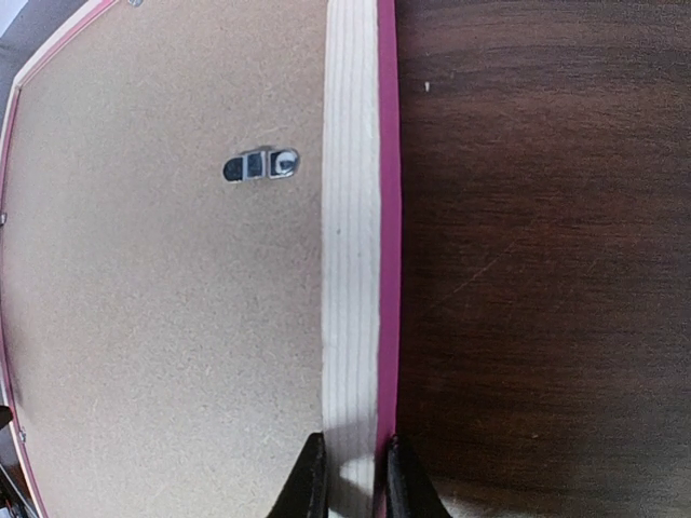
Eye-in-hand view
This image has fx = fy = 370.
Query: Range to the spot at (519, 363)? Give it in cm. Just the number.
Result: 8.5
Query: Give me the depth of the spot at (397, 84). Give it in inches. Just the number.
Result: 3.8
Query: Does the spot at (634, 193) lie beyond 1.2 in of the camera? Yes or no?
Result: yes
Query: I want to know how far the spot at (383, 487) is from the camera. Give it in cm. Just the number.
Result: 8.2
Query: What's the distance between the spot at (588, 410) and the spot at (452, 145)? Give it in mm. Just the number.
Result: 81
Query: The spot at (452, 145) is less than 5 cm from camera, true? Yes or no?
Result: no
